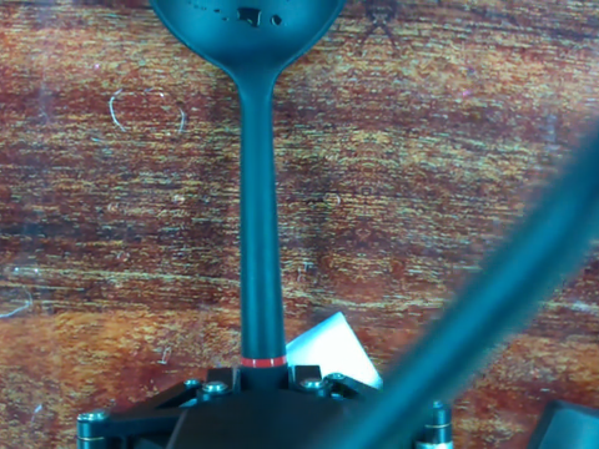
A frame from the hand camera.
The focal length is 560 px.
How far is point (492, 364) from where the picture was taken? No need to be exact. Around 31 centimetres.
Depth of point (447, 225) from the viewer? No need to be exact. Around 31 centimetres.
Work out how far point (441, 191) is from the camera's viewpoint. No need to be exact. Around 31 centimetres.
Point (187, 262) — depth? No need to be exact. Around 30 centimetres.
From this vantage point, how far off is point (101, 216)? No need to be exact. Around 30 centimetres.
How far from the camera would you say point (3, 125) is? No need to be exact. Around 30 centimetres.
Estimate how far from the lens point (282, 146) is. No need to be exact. Around 30 centimetres.
